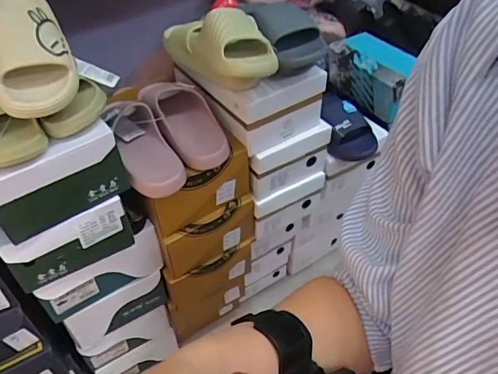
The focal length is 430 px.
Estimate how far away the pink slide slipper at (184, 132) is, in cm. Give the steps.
Edge pixels: (159, 82), (218, 167)
Real span across the view: about 18.9 cm
Span in the image = sqrt((218 - 159)^2 + (167 - 82)^2) = 103 px
Distance from the camera = focal length * real span / span in the image = 430 * 18.9 / 103 = 78.9 cm
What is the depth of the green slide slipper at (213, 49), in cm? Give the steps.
Edge pixels: (208, 11), (254, 85)
Real span across the view: about 15.0 cm
Span in the image = sqrt((254 - 208)^2 + (85 - 11)^2) = 87 px
Distance from the camera = focal length * real span / span in the image = 430 * 15.0 / 87 = 74.1 cm
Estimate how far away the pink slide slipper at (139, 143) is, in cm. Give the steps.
Edge pixels: (125, 100), (166, 196)
Real span across the view: about 18.0 cm
Span in the image = sqrt((166 - 125)^2 + (196 - 100)^2) = 104 px
Distance from the camera = focal length * real span / span in the image = 430 * 18.0 / 104 = 74.4 cm
